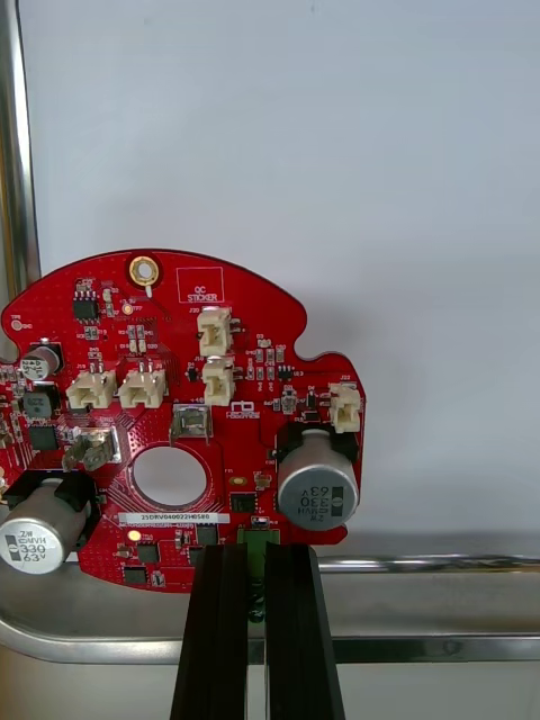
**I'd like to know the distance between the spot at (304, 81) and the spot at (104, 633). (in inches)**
It's about 7.2 inches.

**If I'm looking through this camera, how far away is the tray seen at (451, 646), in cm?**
I'd say 14.6 centimetres.

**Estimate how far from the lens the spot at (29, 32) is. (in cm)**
I'd say 12.1 centimetres.

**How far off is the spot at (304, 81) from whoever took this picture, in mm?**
Close to 128 millimetres.

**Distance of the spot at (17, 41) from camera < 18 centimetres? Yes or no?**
Yes.

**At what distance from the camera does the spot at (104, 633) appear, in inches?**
5.5 inches or so.

